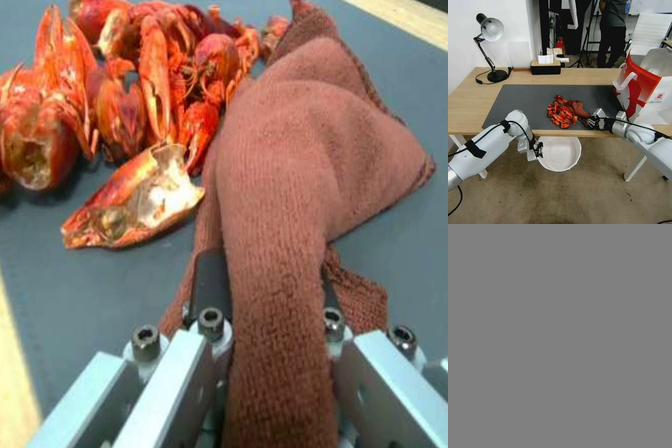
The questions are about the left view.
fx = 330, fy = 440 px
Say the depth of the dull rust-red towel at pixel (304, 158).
It's about 11.8 cm away.
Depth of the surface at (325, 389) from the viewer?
It's 8.2 cm away.
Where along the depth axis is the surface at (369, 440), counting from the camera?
Looks like 7.4 cm.
